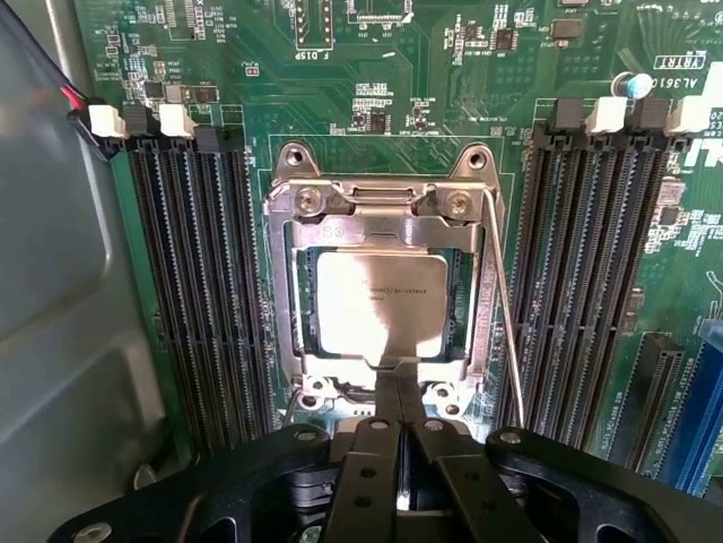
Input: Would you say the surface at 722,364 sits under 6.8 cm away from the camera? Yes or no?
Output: No
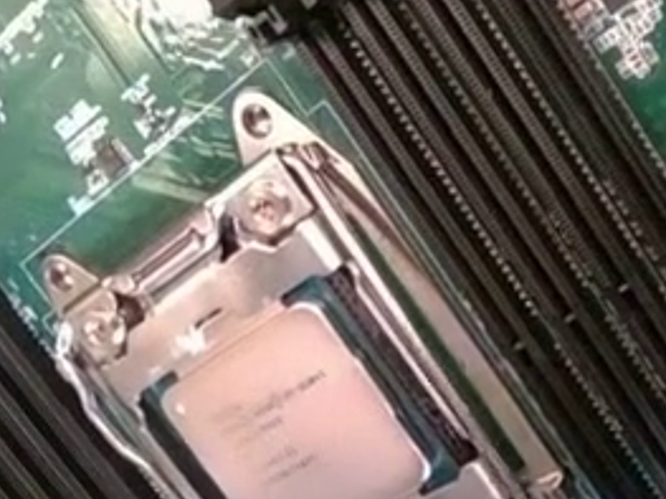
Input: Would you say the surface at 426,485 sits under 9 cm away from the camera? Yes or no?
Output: No
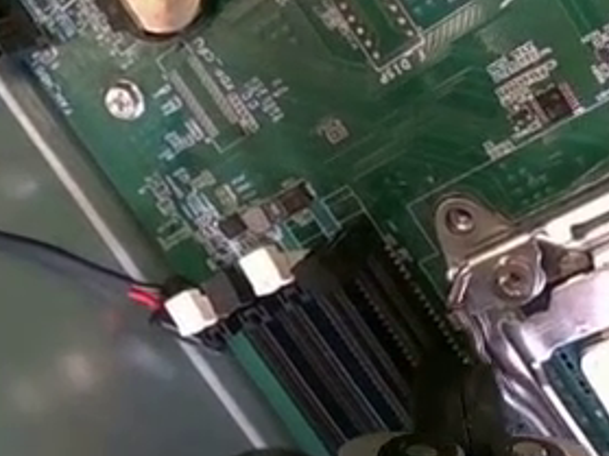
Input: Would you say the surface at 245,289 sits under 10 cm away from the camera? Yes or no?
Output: No
